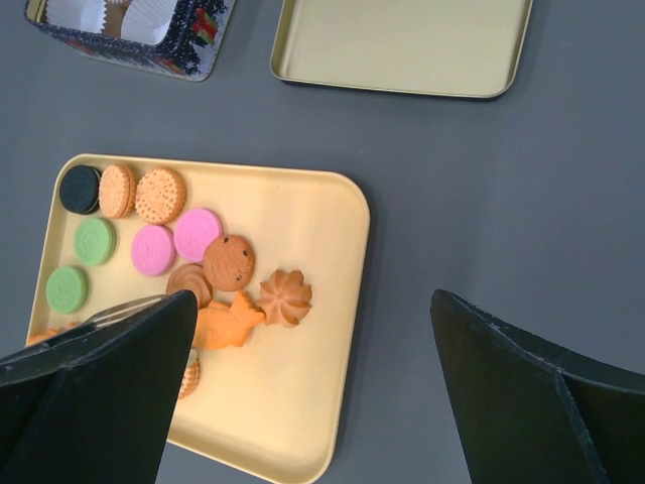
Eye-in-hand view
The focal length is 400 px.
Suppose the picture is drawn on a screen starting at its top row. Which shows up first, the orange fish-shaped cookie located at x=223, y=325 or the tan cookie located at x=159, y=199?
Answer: the tan cookie
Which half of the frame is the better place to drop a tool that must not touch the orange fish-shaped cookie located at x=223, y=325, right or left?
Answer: right
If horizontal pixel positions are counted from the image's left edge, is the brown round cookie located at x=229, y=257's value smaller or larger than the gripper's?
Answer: smaller
